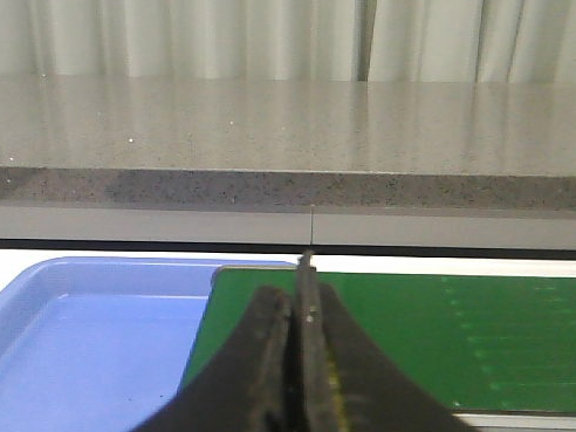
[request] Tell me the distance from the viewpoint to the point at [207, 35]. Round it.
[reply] 113 cm
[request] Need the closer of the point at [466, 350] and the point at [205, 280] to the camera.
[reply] the point at [466, 350]
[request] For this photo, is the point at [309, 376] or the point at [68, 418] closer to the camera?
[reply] the point at [309, 376]
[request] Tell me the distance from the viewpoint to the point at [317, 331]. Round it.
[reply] 9 cm
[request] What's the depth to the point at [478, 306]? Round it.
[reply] 40 cm
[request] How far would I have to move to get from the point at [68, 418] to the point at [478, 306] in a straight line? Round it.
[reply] 29 cm
